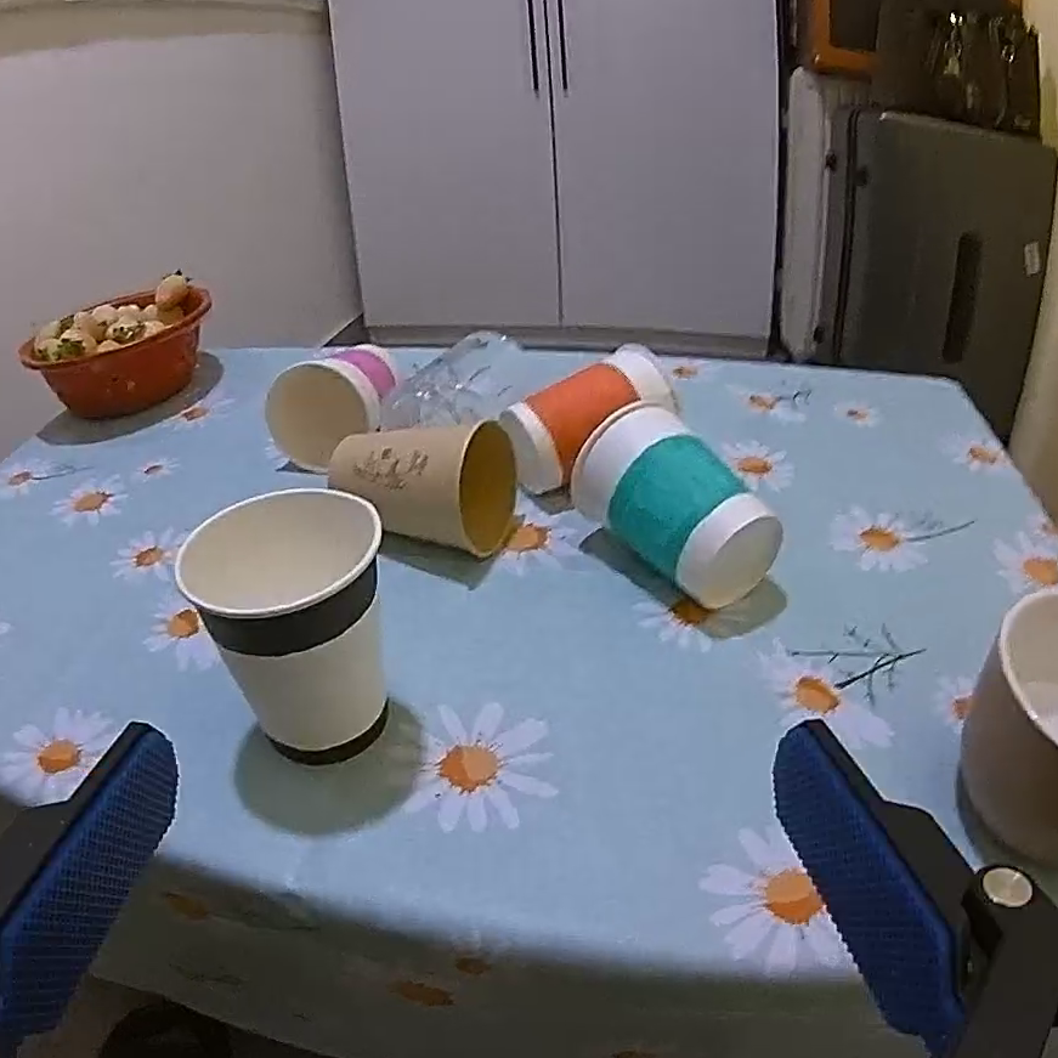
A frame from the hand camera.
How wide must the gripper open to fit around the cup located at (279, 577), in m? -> 0.060 m.
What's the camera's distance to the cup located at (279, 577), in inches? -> 11.0 in.
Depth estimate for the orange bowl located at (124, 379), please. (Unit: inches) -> 22.3 in.
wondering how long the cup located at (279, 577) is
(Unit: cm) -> 10.4 cm.
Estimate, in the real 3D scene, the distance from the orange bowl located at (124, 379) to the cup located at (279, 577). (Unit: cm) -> 38.5 cm.
